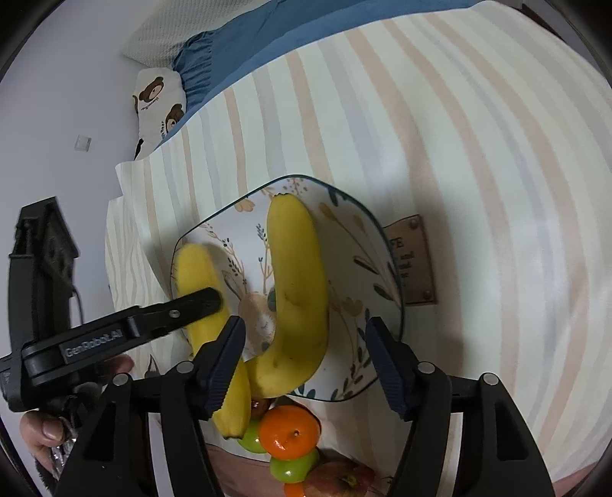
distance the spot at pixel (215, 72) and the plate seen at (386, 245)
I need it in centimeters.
about 108.6 cm

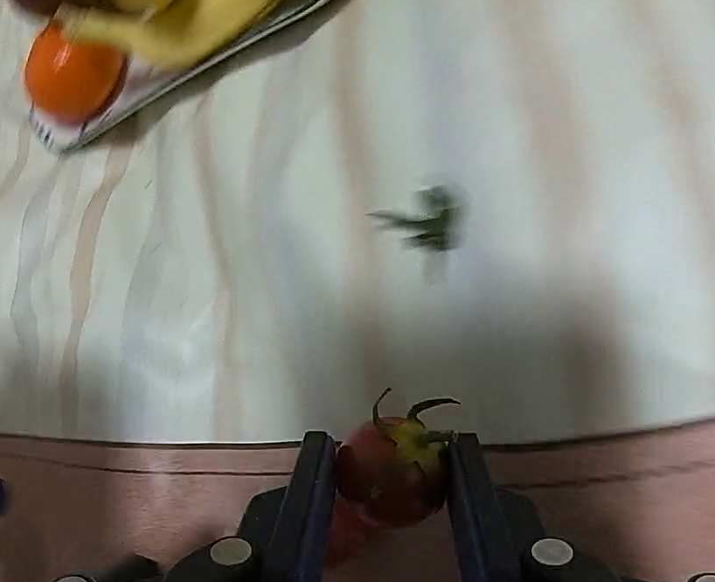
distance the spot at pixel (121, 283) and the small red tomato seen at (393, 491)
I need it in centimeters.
about 16.6 cm

